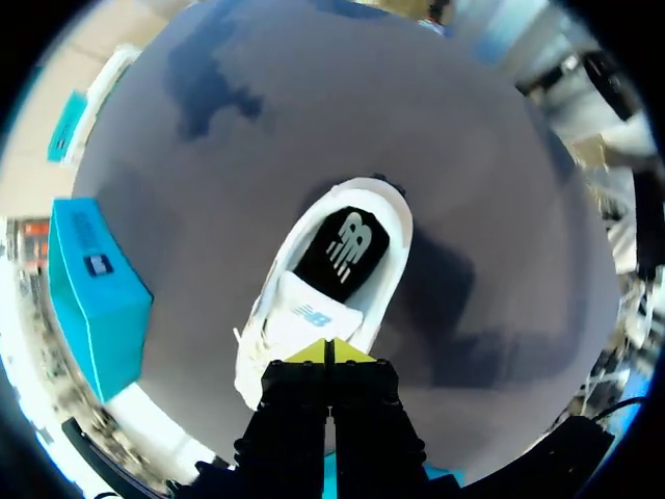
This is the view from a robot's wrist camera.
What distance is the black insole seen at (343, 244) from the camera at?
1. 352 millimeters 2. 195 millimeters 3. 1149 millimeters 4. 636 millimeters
2.
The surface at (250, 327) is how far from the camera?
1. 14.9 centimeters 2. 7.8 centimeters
1.
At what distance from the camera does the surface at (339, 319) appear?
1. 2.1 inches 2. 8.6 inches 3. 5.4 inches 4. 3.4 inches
3.
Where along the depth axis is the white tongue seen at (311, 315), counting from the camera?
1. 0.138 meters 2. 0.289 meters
1.
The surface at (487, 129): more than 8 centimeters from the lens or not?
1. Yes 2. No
1.
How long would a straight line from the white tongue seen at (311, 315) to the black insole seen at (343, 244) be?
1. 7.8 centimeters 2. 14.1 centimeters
1.
